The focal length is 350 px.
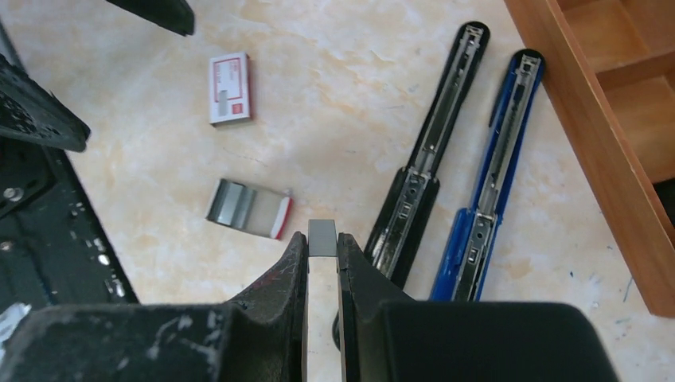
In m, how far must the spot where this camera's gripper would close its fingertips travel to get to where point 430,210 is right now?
0.146

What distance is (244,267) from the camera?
29.6 centimetres

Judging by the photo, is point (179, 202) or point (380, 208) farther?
point (179, 202)

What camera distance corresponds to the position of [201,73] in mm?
346

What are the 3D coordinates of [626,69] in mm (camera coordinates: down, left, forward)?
(-90, -210, 246)

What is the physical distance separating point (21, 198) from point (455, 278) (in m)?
0.404

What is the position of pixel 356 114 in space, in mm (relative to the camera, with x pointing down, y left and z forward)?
(-71, -17, 312)

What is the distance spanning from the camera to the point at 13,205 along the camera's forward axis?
1.080ft

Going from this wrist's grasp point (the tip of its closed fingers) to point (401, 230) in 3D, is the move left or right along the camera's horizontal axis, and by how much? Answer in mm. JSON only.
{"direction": "right", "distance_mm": 51}

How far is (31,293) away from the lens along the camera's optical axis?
1.020ft

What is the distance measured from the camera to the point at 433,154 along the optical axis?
26.7 centimetres

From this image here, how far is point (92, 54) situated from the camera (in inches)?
14.68

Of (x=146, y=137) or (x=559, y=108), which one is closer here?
(x=559, y=108)

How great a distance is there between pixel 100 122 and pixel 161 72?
8.1cm

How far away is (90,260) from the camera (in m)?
0.316

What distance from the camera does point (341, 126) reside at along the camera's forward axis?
312 mm

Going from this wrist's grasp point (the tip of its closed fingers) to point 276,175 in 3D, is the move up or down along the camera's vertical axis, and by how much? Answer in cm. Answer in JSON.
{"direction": "up", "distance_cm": 3.6}

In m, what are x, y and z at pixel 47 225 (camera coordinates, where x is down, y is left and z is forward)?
(0.031, 0.281, 0.329)

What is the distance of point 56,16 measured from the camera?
39.3 centimetres

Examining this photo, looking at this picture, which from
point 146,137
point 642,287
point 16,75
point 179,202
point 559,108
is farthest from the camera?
point 146,137

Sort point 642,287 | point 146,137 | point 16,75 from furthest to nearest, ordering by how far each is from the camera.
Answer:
point 146,137 > point 642,287 > point 16,75

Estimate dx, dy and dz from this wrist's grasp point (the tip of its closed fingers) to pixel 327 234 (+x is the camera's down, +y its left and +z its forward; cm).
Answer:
(-0.3, 0.0, 0.0)

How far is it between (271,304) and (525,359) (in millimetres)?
54

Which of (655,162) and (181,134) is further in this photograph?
(181,134)

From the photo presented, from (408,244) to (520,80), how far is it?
15.7 centimetres

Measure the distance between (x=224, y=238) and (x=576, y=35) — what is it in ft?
1.163

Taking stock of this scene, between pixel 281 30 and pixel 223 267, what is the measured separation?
0.236 m
